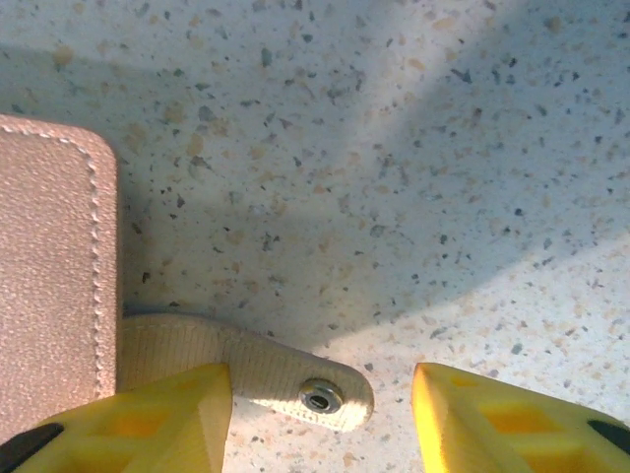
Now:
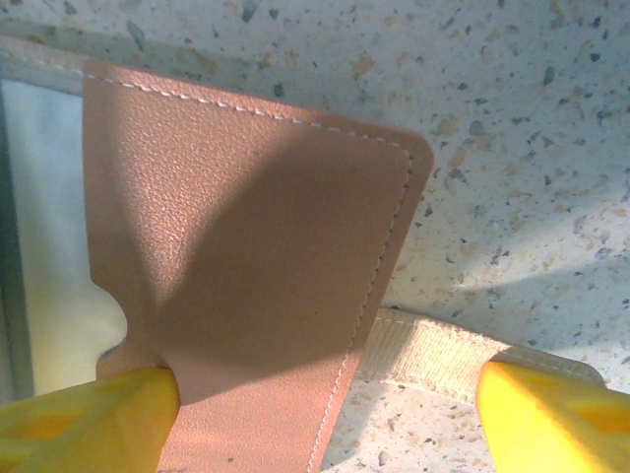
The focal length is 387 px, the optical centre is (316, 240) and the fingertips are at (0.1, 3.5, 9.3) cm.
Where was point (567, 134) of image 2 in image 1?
[303, 114]
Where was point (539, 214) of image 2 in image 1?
[300, 196]
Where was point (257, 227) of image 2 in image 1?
out of view
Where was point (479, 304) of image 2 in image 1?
[264, 292]
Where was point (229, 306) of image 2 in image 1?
out of view
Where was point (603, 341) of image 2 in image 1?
[405, 318]
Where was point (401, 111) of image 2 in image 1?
[119, 101]
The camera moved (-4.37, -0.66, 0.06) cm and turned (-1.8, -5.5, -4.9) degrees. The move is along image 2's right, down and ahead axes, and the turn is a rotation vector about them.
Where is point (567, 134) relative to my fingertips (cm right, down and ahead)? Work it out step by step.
Match in image 1: (303, 114)
Lens distortion: small
Corrected for the turn = (303, 114) rotated by (1.8, 5.5, 4.9) degrees = (352, 101)
Shift in x = 352 - 567 = -215 px
Pixels from centre = 352 - 316 = 36 px
Depth = (focal length * move right - pixels from centre * move ahead) / shift = (387 * (-4.37) - 36 * 0.06) / (-215) = (-1691.19 - 2.16) / (-215) = -1693.35 / (-215) = 7.9 cm
Right of the camera = (x - centre x) * depth / focal length = (567 - 316) * 7.9 / 387 = 5.1 cm
Down from the camera = (y - centre y) * depth / focal length = (134 - 240) * 7.9 / 387 = -2.2 cm
Offset = (right, down, depth) - fingertips = (5.1, -2.2, 7.9) - (0.1, 3.5, 9.3) = (5.0, -5.7, -1.4) cm
Is that point where the fingertips would close? no
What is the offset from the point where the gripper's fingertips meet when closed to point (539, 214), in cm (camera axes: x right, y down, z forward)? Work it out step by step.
Match in image 1: (300, 196)
Lens distortion: small
Corrected for the turn = (300, 196) rotated by (1.8, 5.5, 4.9) degrees = (342, 184)
Shift in x = 342 - 539 = -197 px
Pixels from centre = 342 - 316 = 26 px
Depth = (focal length * move right - pixels from centre * move ahead) / shift = (387 * (-4.37) - 26 * 0.06) / (-197) = (-1691.19 - 1.56) / (-197) = -1692.75 / (-197) = 8.6 cm
Right of the camera = (x - centre x) * depth / focal length = (539 - 316) * 8.6 / 387 = 5.0 cm
Down from the camera = (y - centre y) * depth / focal length = (214 - 240) * 8.6 / 387 = -0.6 cm
Offset = (right, down, depth) - fingertips = (5.0, -0.6, 8.6) - (0.1, 3.5, 9.3) = (4.9, -4.1, -0.7) cm
Is that point where the fingertips would close? no
